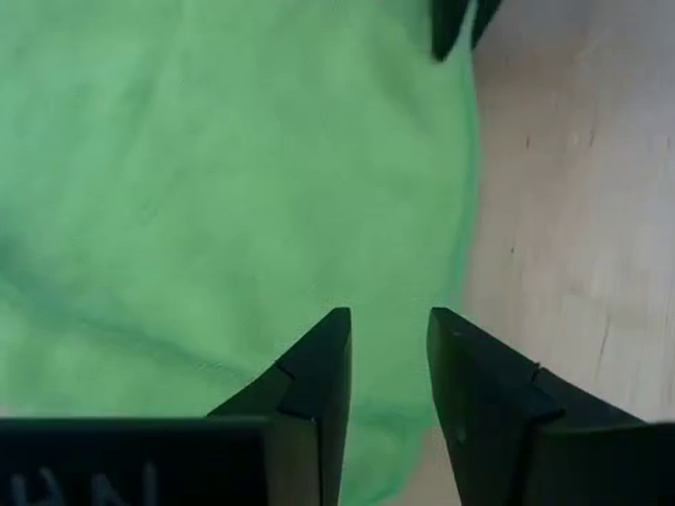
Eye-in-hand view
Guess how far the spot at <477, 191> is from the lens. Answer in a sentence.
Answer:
The spot at <477, 191> sits 182 mm from the camera.
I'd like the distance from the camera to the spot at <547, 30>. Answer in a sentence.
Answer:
Relative to the camera, the spot at <547, 30> sits at a depth of 201 mm.
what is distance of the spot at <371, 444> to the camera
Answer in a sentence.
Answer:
The spot at <371, 444> is at a depth of 159 mm.
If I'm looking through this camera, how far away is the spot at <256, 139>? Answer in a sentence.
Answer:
From where the picture was taken, the spot at <256, 139> is about 204 mm away.
